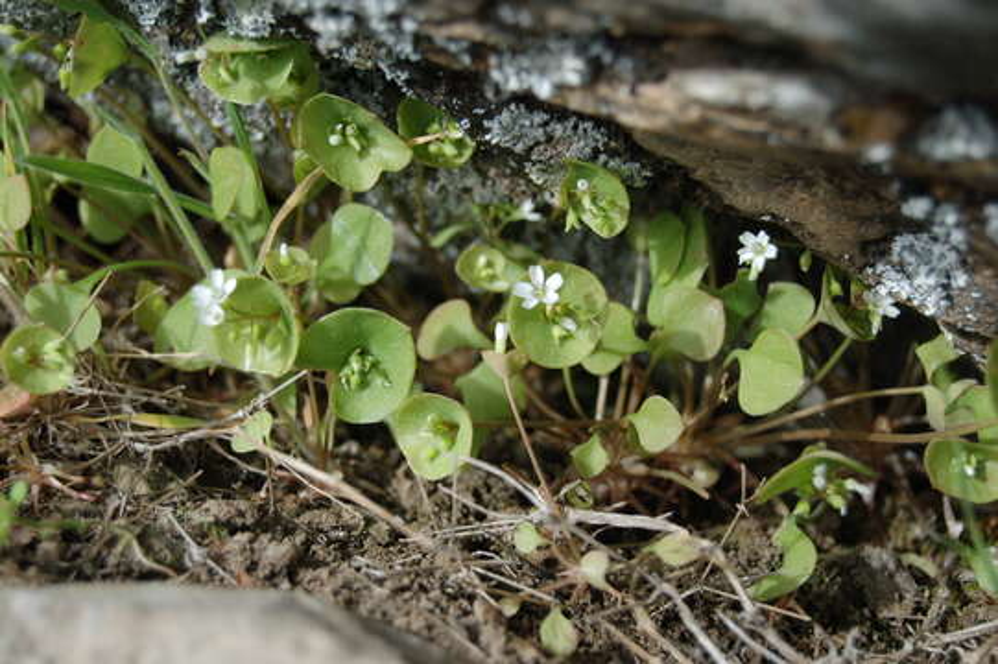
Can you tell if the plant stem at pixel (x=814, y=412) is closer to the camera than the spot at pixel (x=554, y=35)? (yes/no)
no
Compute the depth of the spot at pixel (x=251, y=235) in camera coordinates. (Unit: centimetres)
18.5
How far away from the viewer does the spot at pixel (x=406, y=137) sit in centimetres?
17.4
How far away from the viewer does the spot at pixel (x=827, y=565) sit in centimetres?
17.9
